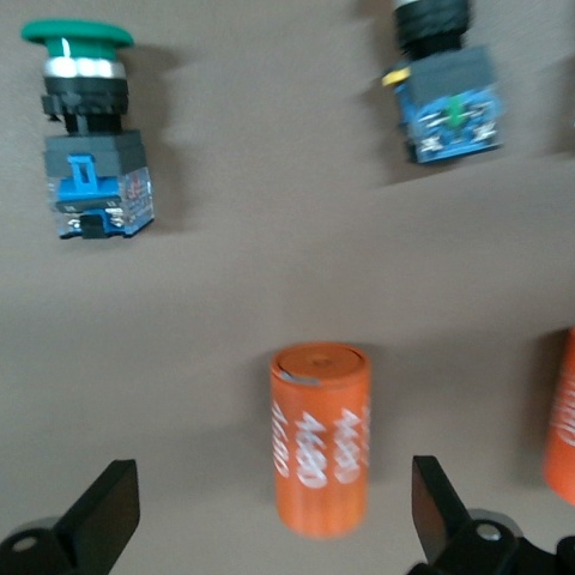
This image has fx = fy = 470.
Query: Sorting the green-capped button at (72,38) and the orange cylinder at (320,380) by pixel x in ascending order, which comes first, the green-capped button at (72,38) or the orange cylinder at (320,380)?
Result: the green-capped button
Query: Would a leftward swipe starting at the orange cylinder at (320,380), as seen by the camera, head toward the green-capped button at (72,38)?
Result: yes
